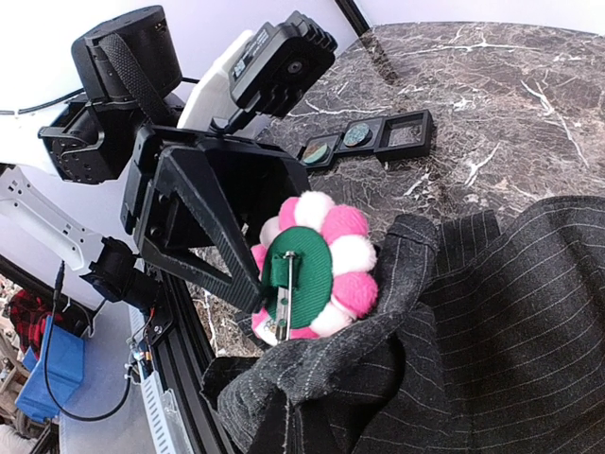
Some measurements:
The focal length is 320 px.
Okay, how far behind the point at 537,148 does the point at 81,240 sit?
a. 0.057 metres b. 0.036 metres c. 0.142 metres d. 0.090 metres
c. 0.142 metres
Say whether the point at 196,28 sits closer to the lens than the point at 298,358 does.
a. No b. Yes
a. No
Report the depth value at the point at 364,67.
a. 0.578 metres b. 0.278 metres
a. 0.578 metres
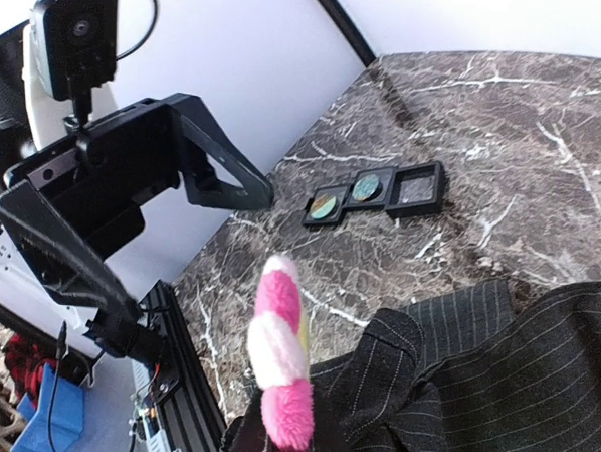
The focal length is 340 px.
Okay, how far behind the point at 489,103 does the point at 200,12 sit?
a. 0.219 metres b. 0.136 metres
b. 0.136 metres
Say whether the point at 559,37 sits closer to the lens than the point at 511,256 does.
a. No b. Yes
a. No
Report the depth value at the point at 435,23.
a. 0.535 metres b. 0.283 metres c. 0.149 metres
a. 0.535 metres
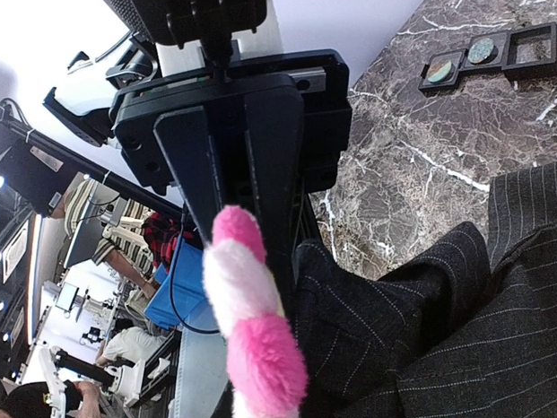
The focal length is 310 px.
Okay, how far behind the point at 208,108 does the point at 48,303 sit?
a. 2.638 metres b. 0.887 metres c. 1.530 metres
a. 2.638 metres
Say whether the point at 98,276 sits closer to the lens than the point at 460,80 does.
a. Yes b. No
b. No
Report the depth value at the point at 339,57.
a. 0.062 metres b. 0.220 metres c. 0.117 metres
c. 0.117 metres
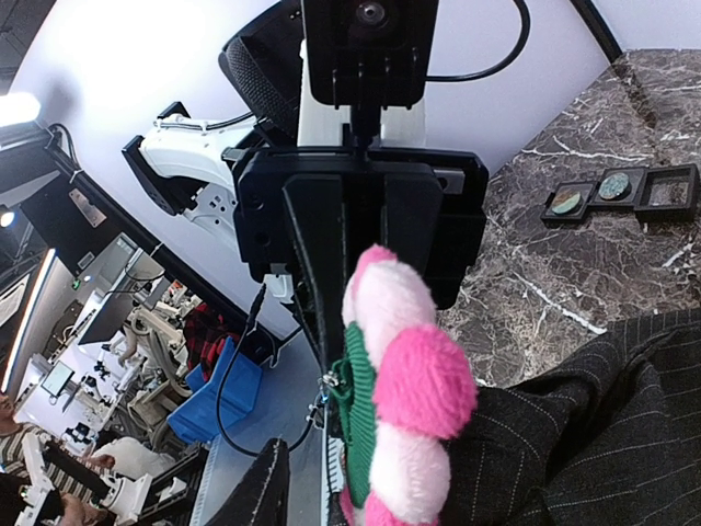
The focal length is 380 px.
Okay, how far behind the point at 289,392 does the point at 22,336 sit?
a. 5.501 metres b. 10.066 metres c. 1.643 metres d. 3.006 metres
d. 3.006 metres
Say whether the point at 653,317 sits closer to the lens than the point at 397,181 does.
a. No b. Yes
a. No
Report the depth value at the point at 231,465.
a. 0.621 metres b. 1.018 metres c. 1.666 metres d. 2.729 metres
a. 0.621 metres
